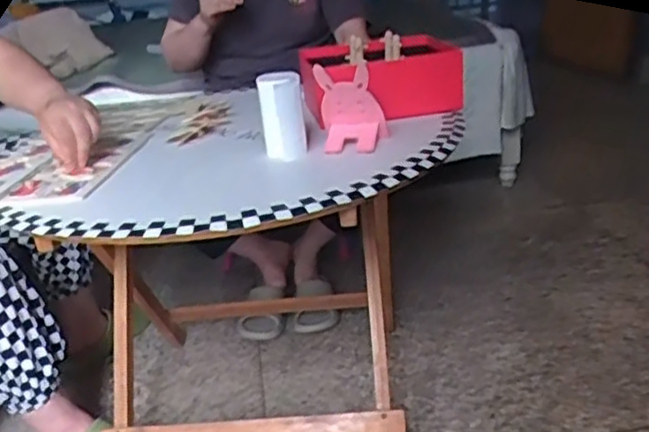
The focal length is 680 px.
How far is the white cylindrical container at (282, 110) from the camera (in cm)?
99.9
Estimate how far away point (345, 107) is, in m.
0.975
